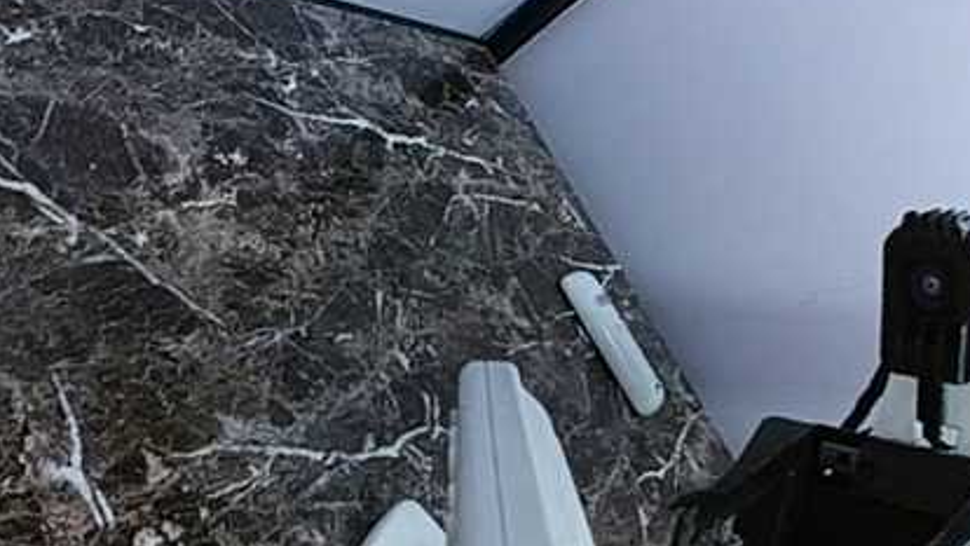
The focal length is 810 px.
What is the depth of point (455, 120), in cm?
74.7
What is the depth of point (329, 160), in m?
0.558
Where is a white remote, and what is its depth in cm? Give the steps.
Position in the image: (593, 305)
Edges: (572, 272), (655, 408)
Size in pixels = √((655 − 572)² + (408 − 272)²) = 159 px
Real size ≈ 14.2 cm
Distance = focal length × real size ÷ size in pixels = 810 × 14.2 ÷ 159 = 72.3 cm
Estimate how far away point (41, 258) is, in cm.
32.9
